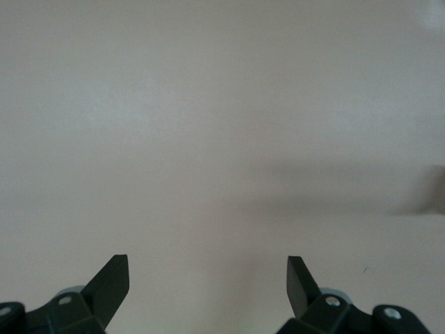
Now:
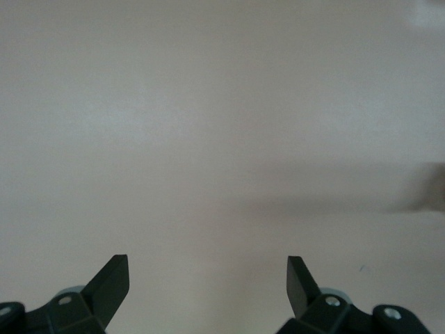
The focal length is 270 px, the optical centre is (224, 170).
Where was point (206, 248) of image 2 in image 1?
[209, 245]
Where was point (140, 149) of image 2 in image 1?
[146, 144]
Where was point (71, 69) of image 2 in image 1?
[78, 61]
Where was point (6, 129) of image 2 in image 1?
[11, 120]
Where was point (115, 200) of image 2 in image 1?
[119, 194]
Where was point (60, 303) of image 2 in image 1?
on the gripper
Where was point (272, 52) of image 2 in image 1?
[283, 49]
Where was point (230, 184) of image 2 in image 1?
[236, 182]
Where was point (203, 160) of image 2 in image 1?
[209, 157]
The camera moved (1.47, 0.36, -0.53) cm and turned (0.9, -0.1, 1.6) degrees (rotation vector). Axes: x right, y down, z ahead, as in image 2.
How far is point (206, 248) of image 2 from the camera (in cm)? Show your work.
Match in image 1: (209, 245)
Lens distortion: small
Without the rotation = (209, 245) rotated by (-0.9, 0.1, -1.6) degrees = (212, 250)
Shift in x = 212 - 206 = 6 px, too small to triangulate
Depth ≈ 65.3 cm
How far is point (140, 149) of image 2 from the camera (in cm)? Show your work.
Match in image 1: (146, 144)
Lens distortion: small
Without the rotation = (146, 144) rotated by (-0.9, 0.1, -1.6) degrees = (146, 150)
Shift in x = 146 - 140 = 6 px, too small to triangulate
Depth ≈ 62.1 cm
